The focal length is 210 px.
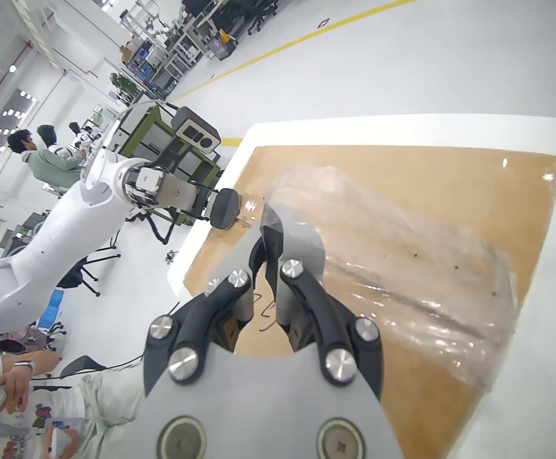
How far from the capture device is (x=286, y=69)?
213.9 centimetres

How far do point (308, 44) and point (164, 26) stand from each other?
414.6 centimetres

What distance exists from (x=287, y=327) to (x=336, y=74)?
79.02 inches

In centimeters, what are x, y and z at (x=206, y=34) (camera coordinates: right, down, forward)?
(-117.0, -348.6, 365.2)

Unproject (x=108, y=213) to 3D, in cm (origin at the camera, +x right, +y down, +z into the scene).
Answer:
(-26.1, -1.2, 32.6)

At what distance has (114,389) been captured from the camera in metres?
0.644

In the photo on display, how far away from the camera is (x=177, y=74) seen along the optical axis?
15.315 feet

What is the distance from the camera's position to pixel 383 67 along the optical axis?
1.322m

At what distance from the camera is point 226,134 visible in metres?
2.251

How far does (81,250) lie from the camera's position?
337mm

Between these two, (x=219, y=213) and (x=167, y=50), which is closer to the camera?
(x=219, y=213)

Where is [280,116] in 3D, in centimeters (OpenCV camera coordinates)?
(9.3, -92.3, 179.7)

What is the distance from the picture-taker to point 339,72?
1.580 meters

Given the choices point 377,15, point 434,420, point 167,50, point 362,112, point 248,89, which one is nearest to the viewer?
point 434,420

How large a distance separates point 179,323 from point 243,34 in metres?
5.261

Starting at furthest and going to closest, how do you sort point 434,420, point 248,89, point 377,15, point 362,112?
1. point 248,89
2. point 377,15
3. point 362,112
4. point 434,420

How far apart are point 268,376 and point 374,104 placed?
1552 millimetres

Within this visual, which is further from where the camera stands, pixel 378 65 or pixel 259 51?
pixel 259 51

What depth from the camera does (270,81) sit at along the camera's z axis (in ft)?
7.297

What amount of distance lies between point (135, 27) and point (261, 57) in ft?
12.245

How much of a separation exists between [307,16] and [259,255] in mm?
3588

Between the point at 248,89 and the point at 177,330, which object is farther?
the point at 248,89

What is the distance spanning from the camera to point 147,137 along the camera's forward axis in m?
1.554
